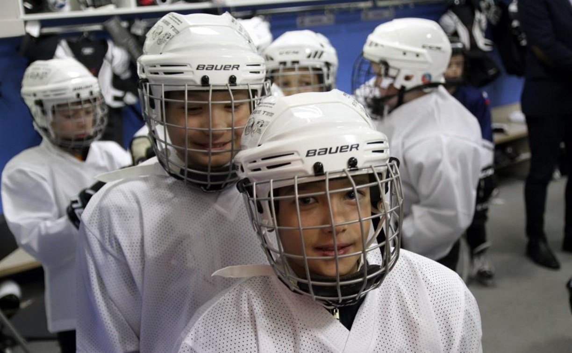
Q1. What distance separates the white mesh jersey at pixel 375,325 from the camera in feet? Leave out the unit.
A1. 4.3

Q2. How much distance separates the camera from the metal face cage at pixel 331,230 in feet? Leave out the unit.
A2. 4.1

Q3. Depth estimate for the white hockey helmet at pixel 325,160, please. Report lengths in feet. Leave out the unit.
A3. 4.1

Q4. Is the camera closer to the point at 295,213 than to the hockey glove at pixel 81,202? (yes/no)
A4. Yes

